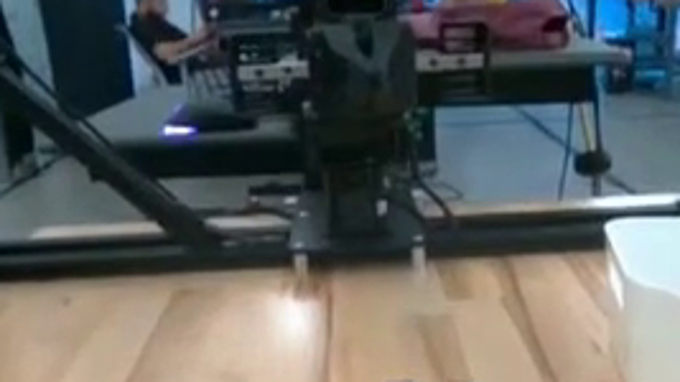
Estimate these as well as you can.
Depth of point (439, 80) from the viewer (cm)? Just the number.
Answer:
62.7
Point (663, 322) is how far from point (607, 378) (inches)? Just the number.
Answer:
3.7
